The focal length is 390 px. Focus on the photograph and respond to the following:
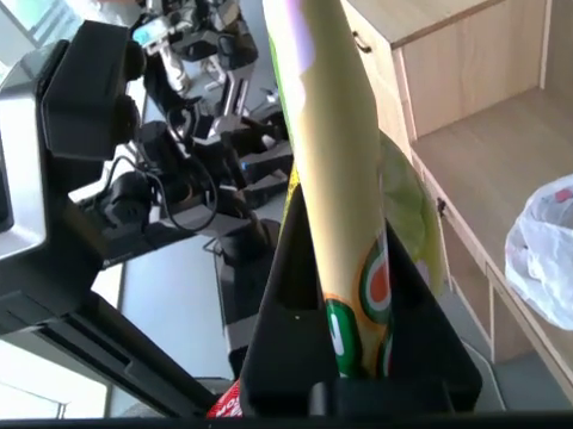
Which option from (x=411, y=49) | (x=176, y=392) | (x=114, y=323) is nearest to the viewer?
(x=114, y=323)

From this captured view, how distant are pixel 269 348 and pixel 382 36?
84.4 centimetres

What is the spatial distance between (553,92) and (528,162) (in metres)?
0.216

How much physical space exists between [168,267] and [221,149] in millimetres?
1401

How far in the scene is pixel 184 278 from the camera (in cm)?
178.1

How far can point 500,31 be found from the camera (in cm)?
77.6

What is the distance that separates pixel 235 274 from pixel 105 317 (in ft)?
1.360

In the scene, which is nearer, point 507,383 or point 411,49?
point 411,49

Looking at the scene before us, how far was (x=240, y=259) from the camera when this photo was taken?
2.294 ft

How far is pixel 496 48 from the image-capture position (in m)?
0.798

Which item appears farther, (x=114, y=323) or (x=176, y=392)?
(x=176, y=392)

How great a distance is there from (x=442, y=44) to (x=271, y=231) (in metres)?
0.518

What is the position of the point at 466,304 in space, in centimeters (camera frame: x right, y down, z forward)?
(57.7, 28.9, 123.1)

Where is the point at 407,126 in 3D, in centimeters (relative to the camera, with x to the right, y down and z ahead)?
(29.1, -21.1, 92.5)

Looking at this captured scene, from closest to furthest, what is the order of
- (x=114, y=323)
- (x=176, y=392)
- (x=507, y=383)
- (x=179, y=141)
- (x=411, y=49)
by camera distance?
(x=114, y=323) < (x=176, y=392) < (x=179, y=141) < (x=411, y=49) < (x=507, y=383)

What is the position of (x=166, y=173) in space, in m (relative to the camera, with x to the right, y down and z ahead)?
(-0.177, -0.061, 0.579)

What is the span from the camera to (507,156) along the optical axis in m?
0.819

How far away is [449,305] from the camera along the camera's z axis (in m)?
1.324

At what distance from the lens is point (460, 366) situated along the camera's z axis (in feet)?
0.226

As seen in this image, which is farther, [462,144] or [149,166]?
[462,144]

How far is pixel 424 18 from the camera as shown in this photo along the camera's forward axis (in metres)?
0.795

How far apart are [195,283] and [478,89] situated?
53.01 inches

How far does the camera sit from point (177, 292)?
174.5 centimetres
